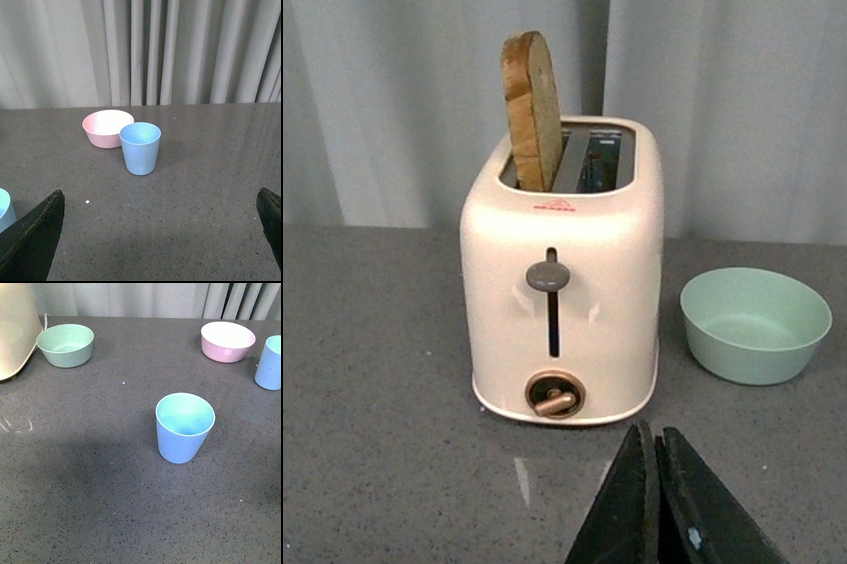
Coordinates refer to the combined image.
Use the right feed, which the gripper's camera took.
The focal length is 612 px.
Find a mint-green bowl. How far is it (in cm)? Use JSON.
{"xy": [756, 324], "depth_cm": 53.1}
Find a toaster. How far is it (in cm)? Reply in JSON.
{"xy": [562, 295], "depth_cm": 35.2}
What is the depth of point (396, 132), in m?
0.629
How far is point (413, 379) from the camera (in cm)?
47.2
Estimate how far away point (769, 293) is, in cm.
52.8
